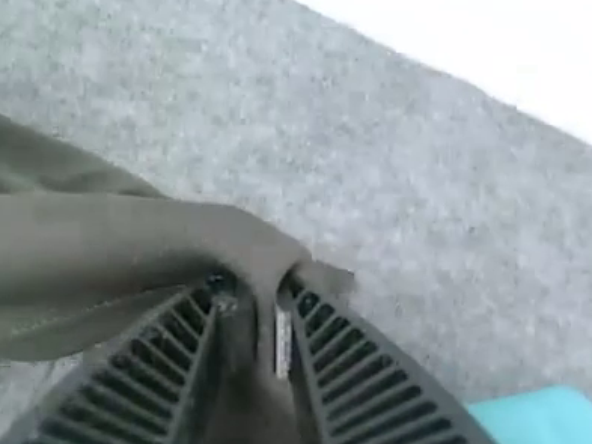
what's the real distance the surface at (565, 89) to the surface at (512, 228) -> around 12.8 cm
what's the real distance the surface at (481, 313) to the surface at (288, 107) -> around 18.3 cm
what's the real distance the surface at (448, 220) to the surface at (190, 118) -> around 18.2 cm
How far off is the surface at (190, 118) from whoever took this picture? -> around 42.7 cm
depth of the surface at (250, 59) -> around 46.5 cm
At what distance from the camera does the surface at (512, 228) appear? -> around 46.7 cm
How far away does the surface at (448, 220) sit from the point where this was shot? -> around 45.2 cm
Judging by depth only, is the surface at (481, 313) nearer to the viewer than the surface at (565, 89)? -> yes
